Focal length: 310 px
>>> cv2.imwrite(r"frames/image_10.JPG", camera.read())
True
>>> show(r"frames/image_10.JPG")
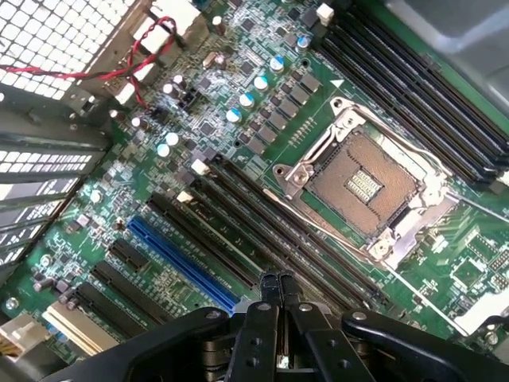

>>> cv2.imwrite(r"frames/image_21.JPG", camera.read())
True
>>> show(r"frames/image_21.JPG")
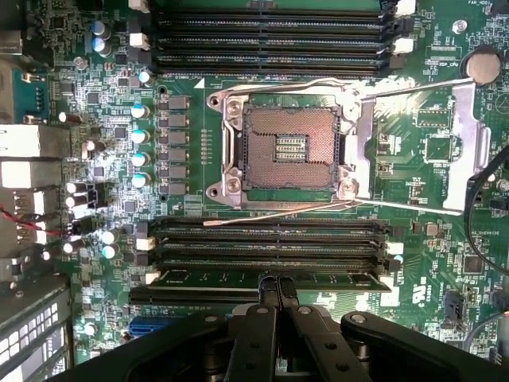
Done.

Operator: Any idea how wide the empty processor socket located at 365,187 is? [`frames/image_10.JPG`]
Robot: Approximately 0.059 metres.
